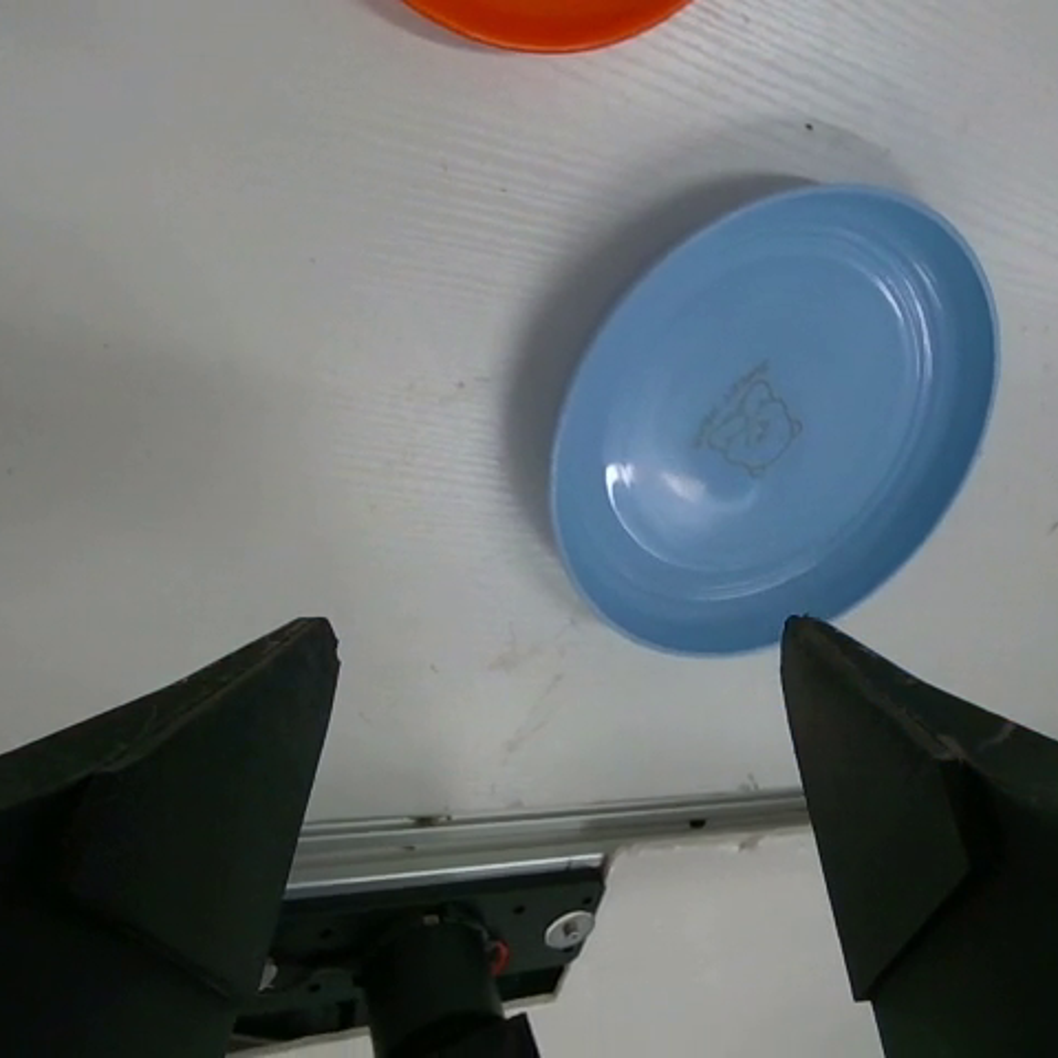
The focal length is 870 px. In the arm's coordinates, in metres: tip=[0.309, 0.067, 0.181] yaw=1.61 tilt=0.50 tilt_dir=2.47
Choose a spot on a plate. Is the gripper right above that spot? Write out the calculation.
Plate: pixel (779, 402)
Spot straight below the gripper: (395, 356)
Error right in the image ≈ 0.150 m
Error up in the image ≈ -0.036 m
Image right, in the arm's axes = (cos(yaw), sin(yaw)) = (cos(1.61), sin(1.61)) = (-0.039, 0.999)
Image up, in the arm's axes = (-sin(yaw), cos(yaw)) = (-0.999, -0.039)
Move = error right * image right + error up * image up = 0.150 * (-0.039, 0.999) + (-0.036) * (-0.999, -0.039) = (0.030, 0.151) m
New position = tip + move = (0.309, 0.067) + (0.030, 0.151) = (0.339, 0.218) m
Length of the move = sqrt(0.030^2 + 0.151^2) = 0.154 m
Lined up (within 0.02 m)? 0.154 >= 0.02, so no
